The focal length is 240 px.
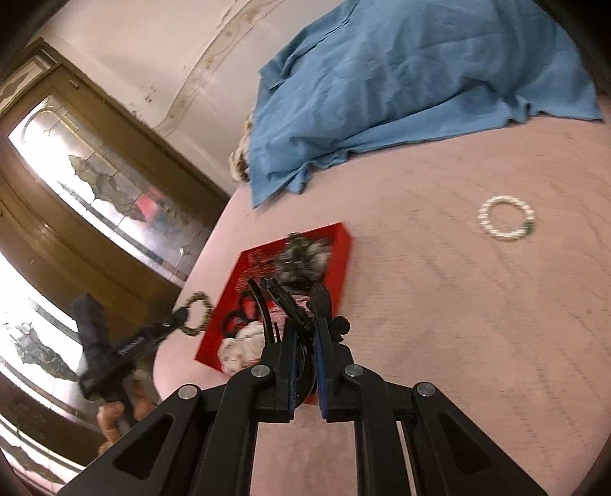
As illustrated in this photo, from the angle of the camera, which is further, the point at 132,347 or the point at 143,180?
the point at 143,180

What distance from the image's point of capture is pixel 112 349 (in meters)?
0.174

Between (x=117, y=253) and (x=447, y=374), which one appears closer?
(x=447, y=374)

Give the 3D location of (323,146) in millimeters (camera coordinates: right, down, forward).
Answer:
(55, -291, 529)

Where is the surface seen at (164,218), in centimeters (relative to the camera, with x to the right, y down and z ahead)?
(-68.8, -22.6, 101.4)

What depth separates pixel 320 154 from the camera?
1.788 feet

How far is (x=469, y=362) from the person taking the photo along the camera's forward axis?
0.151 metres

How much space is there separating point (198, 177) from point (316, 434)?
1.283m

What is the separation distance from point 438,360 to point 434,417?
0.484ft

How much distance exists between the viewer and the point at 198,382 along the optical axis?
367mm

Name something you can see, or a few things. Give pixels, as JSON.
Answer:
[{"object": "wooden glass-paned door", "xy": [95, 171]}]

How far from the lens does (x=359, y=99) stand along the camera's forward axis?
1.252ft

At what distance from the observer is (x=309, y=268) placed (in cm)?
29.8

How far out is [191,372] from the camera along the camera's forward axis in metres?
0.404

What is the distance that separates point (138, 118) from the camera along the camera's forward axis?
2.810 ft

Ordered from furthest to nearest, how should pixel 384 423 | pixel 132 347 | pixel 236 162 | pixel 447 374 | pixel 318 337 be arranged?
pixel 236 162 → pixel 132 347 → pixel 447 374 → pixel 318 337 → pixel 384 423

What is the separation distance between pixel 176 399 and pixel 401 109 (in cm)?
52.7

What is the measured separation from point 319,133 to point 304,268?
1.194 ft
